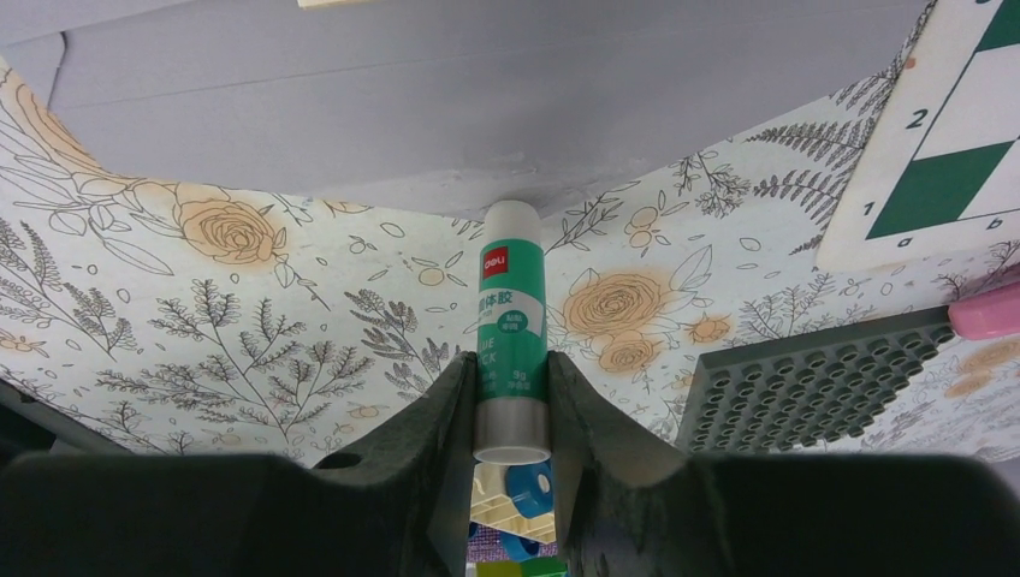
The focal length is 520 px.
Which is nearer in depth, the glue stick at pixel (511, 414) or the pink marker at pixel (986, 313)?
The glue stick, by the look of it.
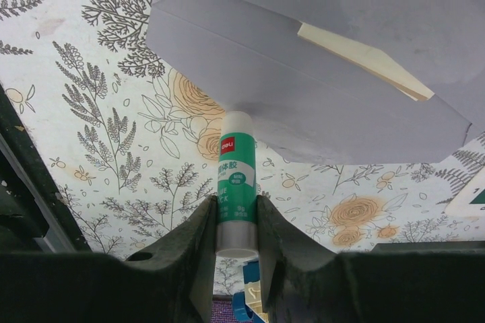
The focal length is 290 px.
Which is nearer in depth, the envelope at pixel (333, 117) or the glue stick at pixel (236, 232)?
The glue stick, by the look of it.
